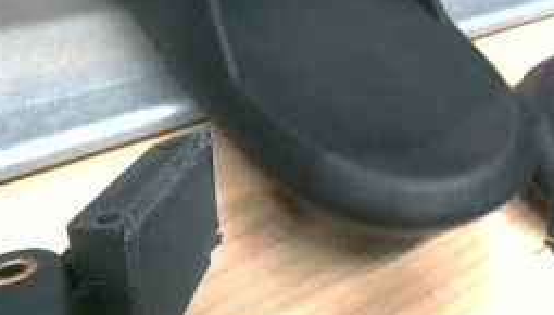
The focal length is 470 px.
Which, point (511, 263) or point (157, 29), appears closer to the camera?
point (511, 263)

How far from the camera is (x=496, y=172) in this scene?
0.128m

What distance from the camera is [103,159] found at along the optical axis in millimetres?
169

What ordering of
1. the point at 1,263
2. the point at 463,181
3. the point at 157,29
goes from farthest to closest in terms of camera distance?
1. the point at 157,29
2. the point at 463,181
3. the point at 1,263

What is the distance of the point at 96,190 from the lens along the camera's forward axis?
16.1cm

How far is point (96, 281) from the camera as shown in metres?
0.071

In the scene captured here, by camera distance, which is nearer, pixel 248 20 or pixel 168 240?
pixel 168 240

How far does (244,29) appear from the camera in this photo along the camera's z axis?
17.6 centimetres

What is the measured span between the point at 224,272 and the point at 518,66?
0.164 metres

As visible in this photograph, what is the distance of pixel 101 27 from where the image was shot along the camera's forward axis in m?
0.211

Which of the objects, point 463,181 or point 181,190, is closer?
point 181,190

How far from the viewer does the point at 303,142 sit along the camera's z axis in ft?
0.427

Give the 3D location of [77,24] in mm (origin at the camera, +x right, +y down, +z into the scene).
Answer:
(-84, -57, 212)

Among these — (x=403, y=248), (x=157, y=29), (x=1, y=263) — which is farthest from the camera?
(x=157, y=29)

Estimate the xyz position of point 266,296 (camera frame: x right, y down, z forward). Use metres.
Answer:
(-0.003, 0.040, 0.138)

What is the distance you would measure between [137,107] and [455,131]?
0.367 feet

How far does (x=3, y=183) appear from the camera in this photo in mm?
162

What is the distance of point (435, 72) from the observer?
0.158 meters

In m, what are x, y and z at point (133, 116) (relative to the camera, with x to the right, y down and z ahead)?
(-0.050, -0.015, 0.175)

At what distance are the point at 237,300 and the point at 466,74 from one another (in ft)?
0.346

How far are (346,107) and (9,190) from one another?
109 mm

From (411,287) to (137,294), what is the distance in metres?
0.093

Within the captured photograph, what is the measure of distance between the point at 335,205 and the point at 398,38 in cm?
8.0
